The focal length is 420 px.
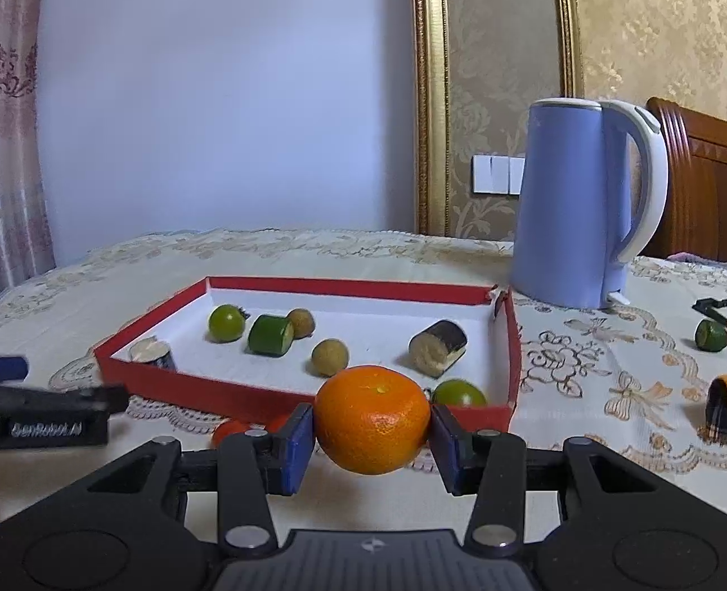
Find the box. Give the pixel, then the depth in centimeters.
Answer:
[179,382], 26.4 centimeters

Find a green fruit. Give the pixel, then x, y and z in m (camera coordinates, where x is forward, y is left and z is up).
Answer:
(712,335), at (0.302, -0.336, -0.035)

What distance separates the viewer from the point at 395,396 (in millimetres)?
127

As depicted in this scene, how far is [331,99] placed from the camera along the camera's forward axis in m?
0.990

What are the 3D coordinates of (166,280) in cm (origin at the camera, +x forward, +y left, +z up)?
(56.2, 28.5, 2.4)

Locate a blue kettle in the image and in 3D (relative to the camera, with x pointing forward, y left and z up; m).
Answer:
[579, 202], at (0.395, -0.227, 0.100)

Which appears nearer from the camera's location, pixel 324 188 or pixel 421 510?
pixel 421 510

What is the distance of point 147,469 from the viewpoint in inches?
3.08

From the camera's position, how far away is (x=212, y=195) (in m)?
1.091

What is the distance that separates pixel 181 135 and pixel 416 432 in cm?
116.2

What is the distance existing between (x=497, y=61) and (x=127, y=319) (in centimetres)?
91.6

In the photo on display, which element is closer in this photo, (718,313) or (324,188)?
(718,313)

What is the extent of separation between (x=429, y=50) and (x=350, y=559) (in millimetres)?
995

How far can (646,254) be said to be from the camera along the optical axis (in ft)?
3.029

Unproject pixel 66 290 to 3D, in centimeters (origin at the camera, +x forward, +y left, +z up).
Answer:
(55.2, 47.6, 1.3)

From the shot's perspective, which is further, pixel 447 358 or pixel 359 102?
pixel 359 102

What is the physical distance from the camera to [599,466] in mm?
75

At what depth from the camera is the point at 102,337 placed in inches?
15.39

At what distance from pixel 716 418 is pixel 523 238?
304 millimetres

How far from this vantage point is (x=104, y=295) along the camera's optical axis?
52.1 cm
